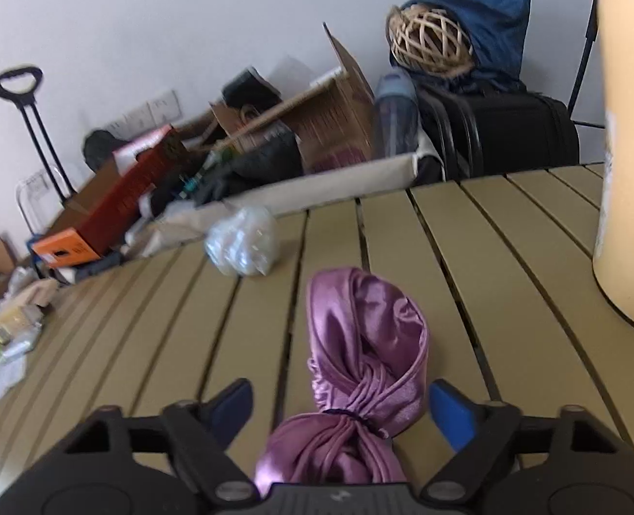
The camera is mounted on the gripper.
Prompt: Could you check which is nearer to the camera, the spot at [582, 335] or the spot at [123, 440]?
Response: spot at [123, 440]

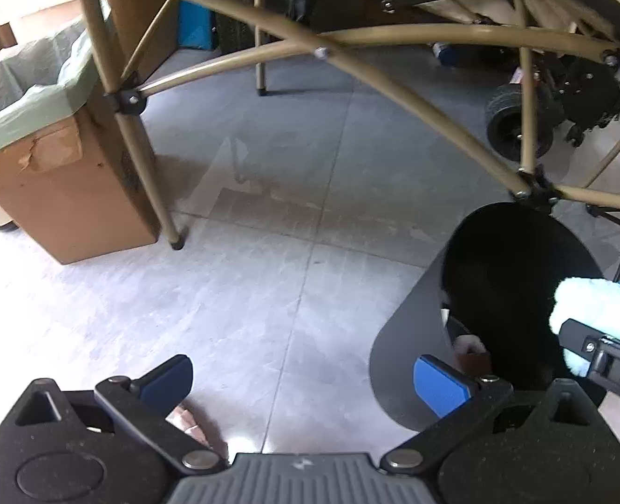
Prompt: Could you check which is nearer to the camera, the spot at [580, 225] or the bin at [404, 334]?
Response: bin at [404, 334]

